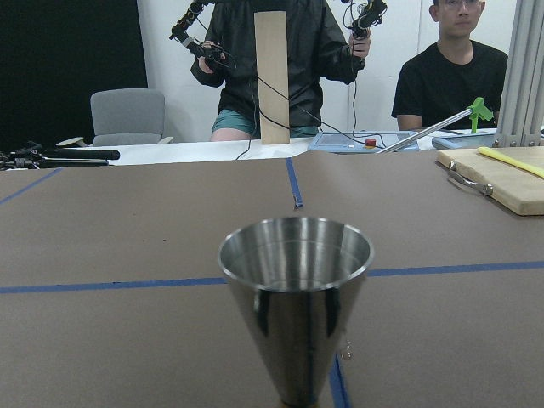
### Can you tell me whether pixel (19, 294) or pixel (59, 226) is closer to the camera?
pixel (19, 294)

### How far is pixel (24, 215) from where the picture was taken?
about 493 mm

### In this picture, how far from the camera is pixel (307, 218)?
about 143 mm

